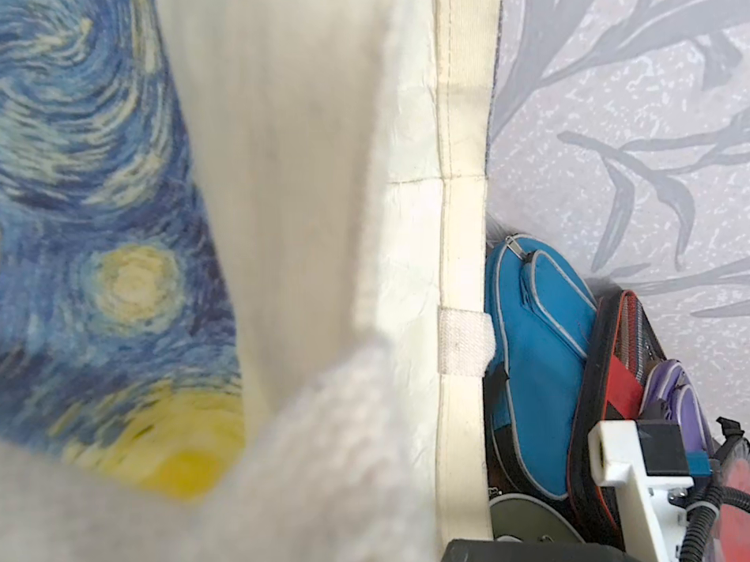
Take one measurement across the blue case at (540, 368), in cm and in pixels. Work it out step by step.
Physical size ≈ 24.8 cm
Opposite edges: (539, 497), (541, 242)
Apparent size = √((541 − 539)² + (497 − 242)²) = 255 px
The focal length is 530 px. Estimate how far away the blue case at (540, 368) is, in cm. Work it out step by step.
Depth = focal length × physical size / apparent size = 530 × 24.8 / 255 = 51.5 cm
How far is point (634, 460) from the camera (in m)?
0.295
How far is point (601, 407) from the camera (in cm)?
48.8
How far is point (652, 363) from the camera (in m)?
0.611
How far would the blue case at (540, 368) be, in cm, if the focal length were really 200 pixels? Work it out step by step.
Depth = focal length × physical size / apparent size = 200 × 24.8 / 255 = 19.5 cm
